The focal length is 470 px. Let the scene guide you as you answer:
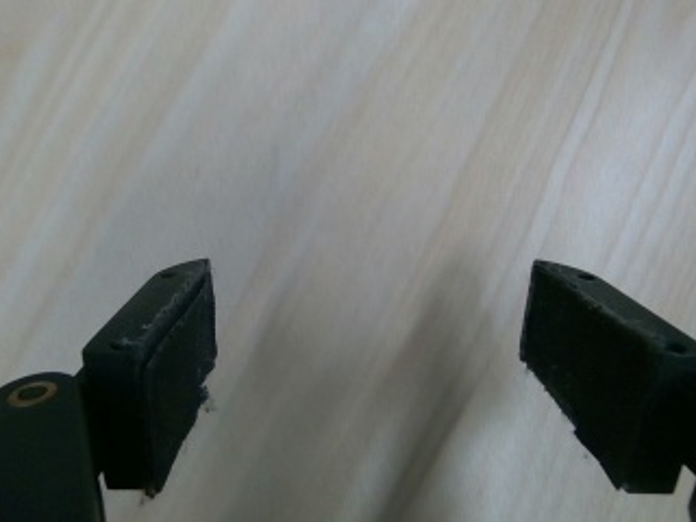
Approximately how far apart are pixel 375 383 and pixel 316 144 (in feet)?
0.221

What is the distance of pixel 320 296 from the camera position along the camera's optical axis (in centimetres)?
12.7

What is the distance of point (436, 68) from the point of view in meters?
0.136

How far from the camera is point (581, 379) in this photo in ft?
0.270

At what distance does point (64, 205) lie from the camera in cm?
12.9

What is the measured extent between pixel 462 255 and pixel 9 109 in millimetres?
136

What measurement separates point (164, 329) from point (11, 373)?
0.084m

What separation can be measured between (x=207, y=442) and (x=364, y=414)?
0.042 meters

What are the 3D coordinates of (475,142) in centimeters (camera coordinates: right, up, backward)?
(3.5, 3.3, -13.4)

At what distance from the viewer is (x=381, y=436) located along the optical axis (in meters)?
0.123

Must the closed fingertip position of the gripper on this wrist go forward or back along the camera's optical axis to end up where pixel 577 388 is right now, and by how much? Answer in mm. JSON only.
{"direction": "back", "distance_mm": 31}

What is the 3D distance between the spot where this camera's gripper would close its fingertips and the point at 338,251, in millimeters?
20

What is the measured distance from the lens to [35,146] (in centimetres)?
13.1

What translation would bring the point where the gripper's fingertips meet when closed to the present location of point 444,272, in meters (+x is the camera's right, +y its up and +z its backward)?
(0.021, 0.004, -0.015)

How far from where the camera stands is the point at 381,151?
13.3 cm

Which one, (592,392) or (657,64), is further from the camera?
(657,64)

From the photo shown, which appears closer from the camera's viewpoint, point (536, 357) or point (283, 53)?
point (536, 357)

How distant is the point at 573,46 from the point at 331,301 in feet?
0.330

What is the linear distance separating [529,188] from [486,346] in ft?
0.149

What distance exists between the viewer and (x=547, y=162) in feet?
0.437

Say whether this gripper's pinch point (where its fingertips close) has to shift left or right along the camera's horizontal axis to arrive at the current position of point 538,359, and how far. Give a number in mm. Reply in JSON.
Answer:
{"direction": "right", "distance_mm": 32}

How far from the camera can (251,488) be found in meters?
0.121

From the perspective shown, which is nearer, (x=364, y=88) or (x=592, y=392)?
(x=592, y=392)

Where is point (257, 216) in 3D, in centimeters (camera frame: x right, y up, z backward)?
(-2.5, 1.2, -13.0)

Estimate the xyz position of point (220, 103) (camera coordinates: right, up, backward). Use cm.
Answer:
(-3.7, 4.5, -13.4)
